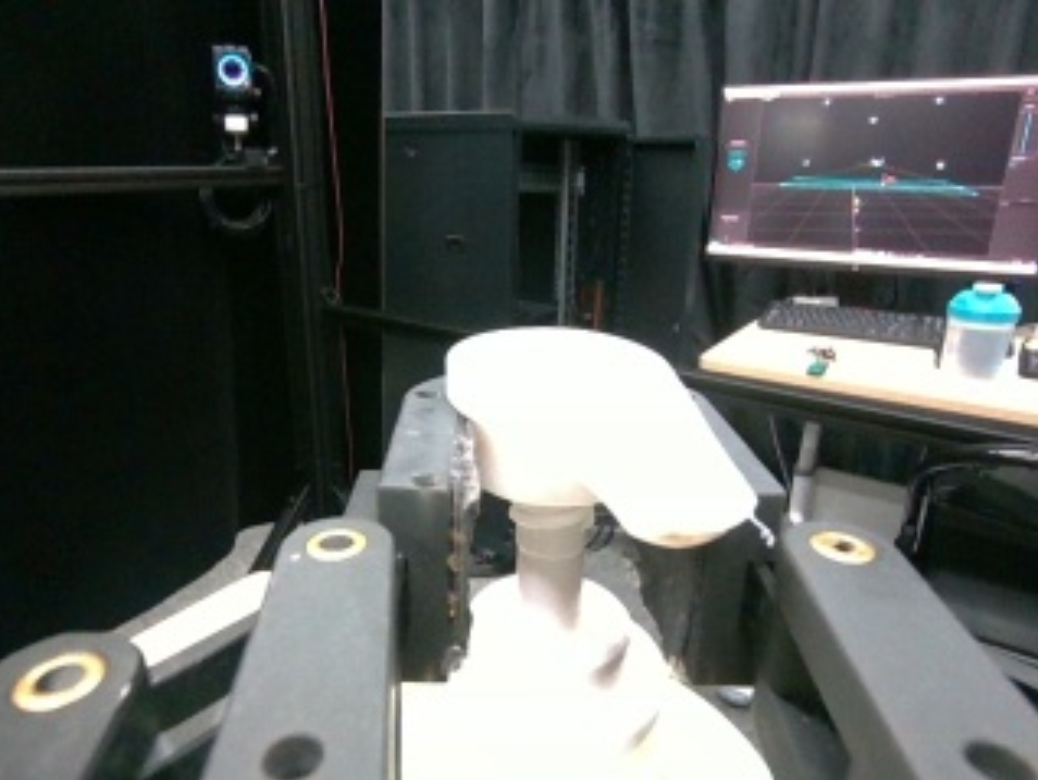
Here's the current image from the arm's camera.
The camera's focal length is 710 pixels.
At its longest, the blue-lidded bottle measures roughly 13 centimetres.
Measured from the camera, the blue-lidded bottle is 101 centimetres away.
